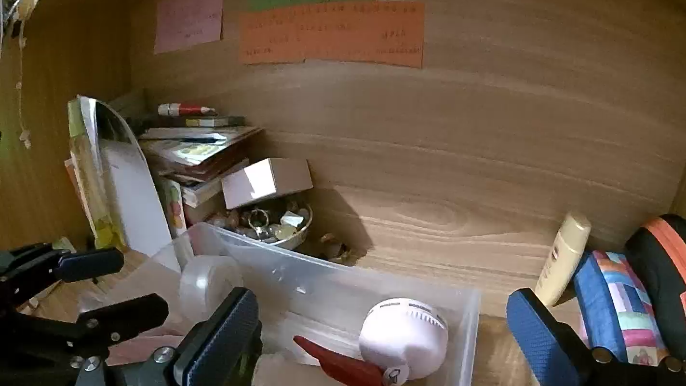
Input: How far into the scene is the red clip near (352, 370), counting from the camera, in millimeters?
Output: 145 mm
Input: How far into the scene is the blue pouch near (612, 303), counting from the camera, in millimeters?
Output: 187 mm
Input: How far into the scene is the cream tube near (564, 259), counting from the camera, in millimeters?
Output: 244 mm
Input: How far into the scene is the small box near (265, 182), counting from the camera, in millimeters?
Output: 265 mm
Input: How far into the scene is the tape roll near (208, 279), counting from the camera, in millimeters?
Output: 200 mm
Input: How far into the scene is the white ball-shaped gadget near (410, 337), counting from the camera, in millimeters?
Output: 176 mm
